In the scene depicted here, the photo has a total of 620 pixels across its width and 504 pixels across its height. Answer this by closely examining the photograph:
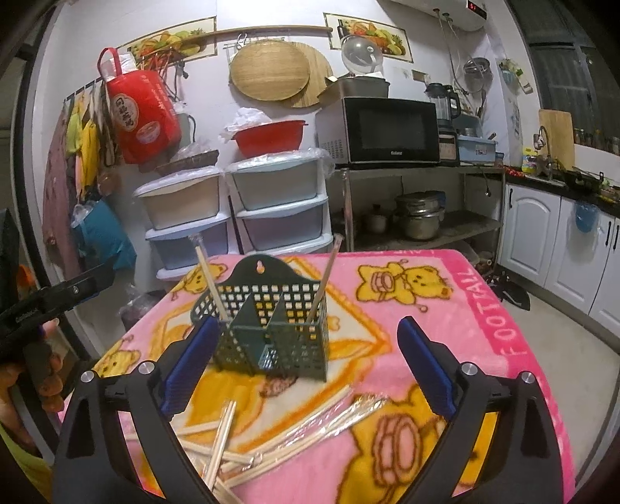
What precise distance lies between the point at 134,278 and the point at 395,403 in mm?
1305

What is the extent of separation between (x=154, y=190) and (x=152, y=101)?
1.247 ft

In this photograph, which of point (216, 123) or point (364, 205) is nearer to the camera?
point (216, 123)

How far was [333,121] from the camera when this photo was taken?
85.5 cm

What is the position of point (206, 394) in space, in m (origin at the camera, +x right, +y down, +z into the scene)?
(-0.146, 0.202, 0.279)

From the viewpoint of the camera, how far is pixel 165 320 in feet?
1.51

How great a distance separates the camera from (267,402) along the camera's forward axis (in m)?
0.27

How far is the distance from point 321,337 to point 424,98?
1.58 meters

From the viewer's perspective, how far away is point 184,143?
34.86 inches

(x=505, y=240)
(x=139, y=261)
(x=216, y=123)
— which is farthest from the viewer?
(x=505, y=240)

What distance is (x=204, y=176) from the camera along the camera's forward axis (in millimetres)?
710

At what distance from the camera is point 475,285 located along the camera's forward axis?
41.9 centimetres

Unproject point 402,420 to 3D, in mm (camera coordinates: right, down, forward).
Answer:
(112, 194, 213)

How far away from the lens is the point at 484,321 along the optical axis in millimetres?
323

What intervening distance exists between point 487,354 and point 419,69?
164.1 cm

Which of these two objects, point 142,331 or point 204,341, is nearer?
point 204,341

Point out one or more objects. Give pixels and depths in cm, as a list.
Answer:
- microwave (387,130): 76.4 cm
- dark green perforated utensil holder (271,329): 26.5 cm
- pink bear blanket (445,294): 41.3 cm

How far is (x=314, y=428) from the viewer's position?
0.22 meters
